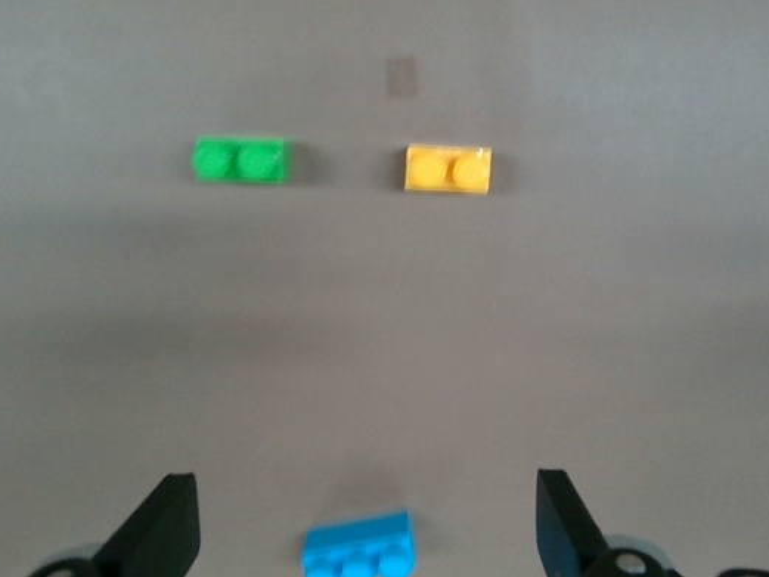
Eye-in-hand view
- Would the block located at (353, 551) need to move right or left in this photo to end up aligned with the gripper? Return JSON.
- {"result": "right"}
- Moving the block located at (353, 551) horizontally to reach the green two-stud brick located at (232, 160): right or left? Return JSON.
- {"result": "left"}
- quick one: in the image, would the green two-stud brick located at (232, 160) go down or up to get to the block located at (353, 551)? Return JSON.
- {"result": "down"}
